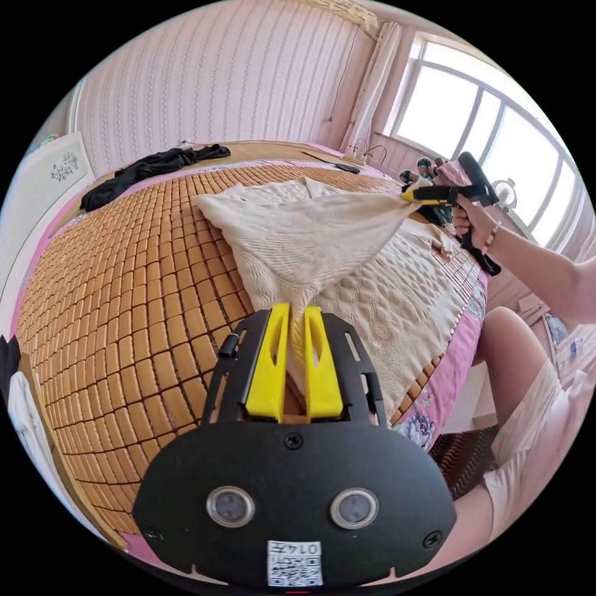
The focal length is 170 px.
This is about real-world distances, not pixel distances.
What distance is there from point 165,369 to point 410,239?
0.62 m

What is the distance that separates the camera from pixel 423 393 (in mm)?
213

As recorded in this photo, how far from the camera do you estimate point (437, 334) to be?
263 mm

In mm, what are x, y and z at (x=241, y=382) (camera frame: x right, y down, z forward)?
(-26, 33, 69)

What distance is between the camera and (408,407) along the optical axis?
0.660 ft

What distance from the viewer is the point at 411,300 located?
0.954 feet

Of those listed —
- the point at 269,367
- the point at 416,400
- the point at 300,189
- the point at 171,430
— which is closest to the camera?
the point at 269,367

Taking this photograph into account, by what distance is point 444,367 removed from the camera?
0.781 feet

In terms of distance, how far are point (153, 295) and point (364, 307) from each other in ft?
1.05

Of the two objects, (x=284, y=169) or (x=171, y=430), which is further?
(x=284, y=169)

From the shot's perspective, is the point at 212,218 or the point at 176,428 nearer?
the point at 176,428

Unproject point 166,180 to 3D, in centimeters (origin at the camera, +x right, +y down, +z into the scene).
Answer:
(-53.6, -49.5, 46.1)

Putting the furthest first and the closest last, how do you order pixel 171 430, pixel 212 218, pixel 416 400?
pixel 212 218, pixel 416 400, pixel 171 430

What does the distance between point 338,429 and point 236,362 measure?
0.05m

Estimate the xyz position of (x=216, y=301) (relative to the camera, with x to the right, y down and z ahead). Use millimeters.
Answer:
(-115, -5, 224)

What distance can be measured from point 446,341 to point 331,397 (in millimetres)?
332

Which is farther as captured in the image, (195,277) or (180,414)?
(195,277)

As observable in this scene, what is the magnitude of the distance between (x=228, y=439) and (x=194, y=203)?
20.03 inches

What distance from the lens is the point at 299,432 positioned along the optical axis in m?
0.05

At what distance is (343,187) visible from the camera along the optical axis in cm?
61.7

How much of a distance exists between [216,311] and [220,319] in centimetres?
1.4

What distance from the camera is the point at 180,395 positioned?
0.15 m

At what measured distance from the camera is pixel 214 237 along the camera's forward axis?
0.29m
